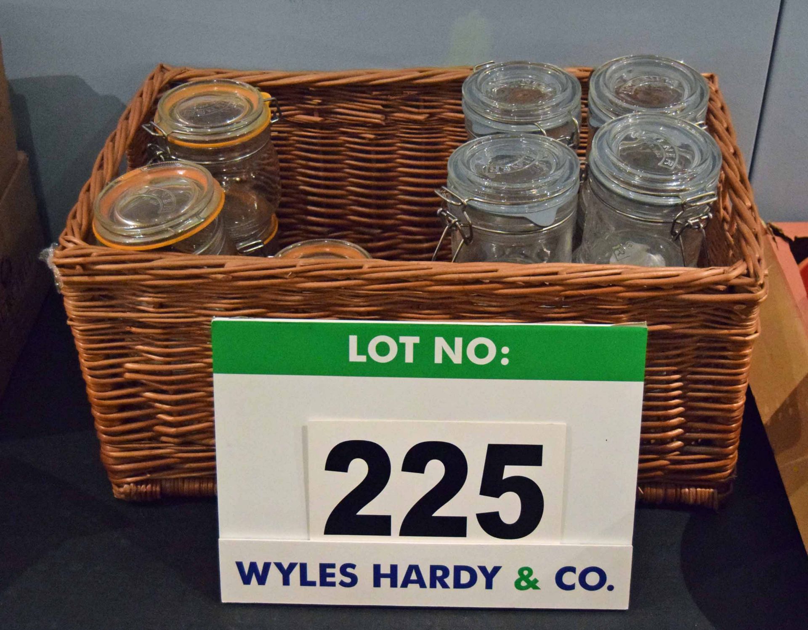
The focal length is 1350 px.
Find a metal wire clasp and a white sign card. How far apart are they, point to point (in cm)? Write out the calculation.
Metal wire clasp: pixel (453, 221), depth ≈ 101.8 cm
White sign card: pixel (426, 461), depth ≈ 97.4 cm
Difference across the image ≈ 17.8 cm
Depth difference = 101.8 - 97.4 = 4.4 cm
Distance = sqrt(difference across the image^2 + depth difference^2) = sqrt(17.8^2 + 4.4^2) = 18.3 cm
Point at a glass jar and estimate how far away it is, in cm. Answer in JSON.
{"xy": [227, 152], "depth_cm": 112.8}
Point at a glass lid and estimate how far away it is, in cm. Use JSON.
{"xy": [655, 159], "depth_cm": 102.4}
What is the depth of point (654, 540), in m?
1.065
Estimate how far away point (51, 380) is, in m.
1.226
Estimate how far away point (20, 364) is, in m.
1.247
